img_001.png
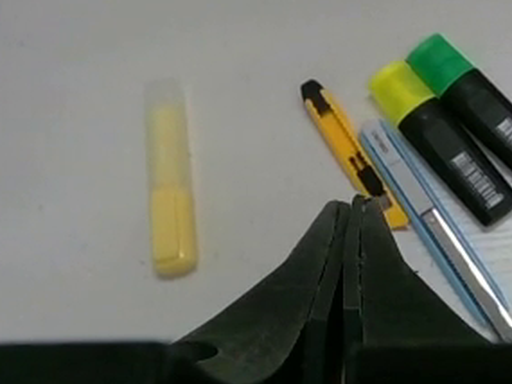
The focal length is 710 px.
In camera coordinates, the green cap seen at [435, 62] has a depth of 0.378 m.
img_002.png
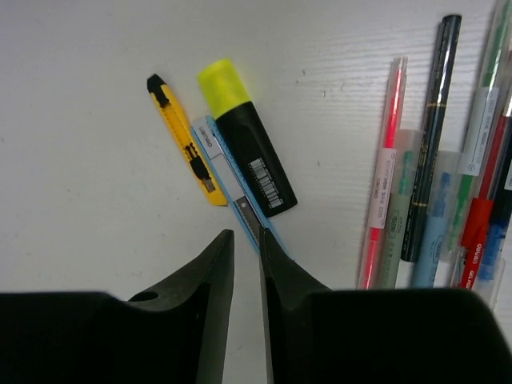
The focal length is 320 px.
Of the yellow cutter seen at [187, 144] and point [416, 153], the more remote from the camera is the yellow cutter seen at [187, 144].
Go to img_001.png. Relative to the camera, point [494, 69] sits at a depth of 0.381 m.
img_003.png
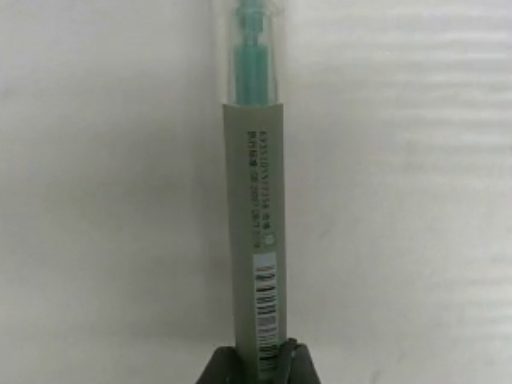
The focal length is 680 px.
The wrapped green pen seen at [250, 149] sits 0.122 m from the camera.
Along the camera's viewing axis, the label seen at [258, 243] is 0.127 m out.
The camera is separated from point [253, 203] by 0.125 m.
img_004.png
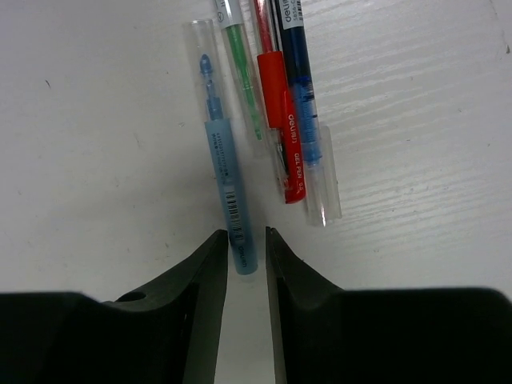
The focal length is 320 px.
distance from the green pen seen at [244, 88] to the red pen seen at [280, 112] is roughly 0.018 m
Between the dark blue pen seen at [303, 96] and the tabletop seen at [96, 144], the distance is 0.099 m.
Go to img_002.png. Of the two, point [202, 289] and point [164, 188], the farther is point [164, 188].
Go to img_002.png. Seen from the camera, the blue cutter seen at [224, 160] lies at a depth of 0.214 m.
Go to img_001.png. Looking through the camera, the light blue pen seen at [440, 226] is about 0.359 m away.
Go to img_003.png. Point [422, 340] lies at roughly 0.157 m from the camera.
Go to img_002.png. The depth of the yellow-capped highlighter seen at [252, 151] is 0.202 m.
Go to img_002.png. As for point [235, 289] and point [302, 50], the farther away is point [235, 289].
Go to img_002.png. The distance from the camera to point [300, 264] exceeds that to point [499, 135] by 0.044 m.
